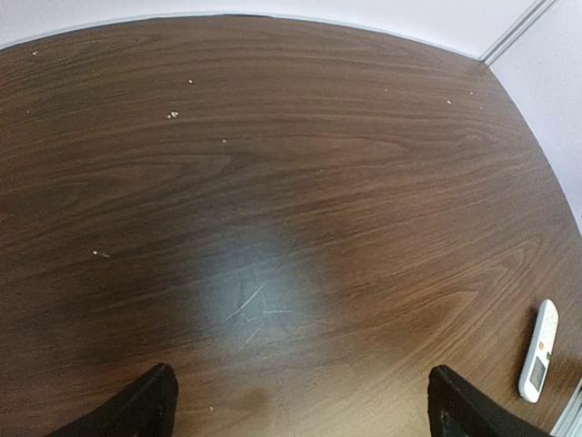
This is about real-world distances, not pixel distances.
Question: How far is the spot at column 396, row 43 located from the spot at column 212, row 236?
Answer: 0.463m

Question: How far does the camera sit from the spot at column 365, row 65?
Answer: 0.383m

Question: please estimate depth for the remote control located at column 538, row 350
Answer: 0.280m

Question: Who's farther from the camera here, the spot at column 261, row 205 or the spot at column 435, row 204?
Answer: the spot at column 435, row 204

